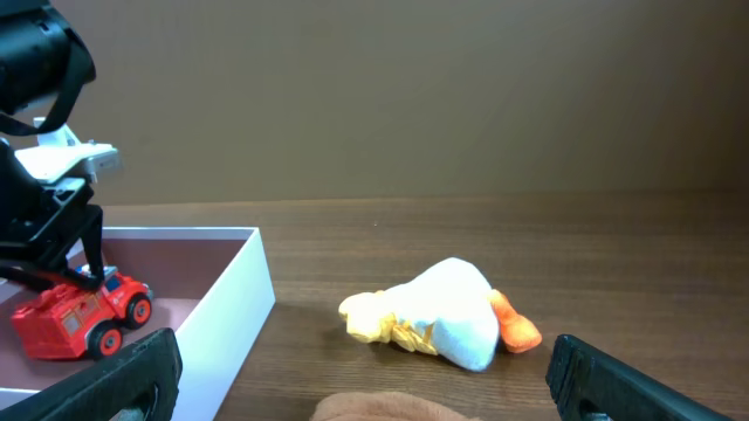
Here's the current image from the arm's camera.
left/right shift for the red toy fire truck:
Left by 25 centimetres
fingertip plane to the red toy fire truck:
17 centimetres
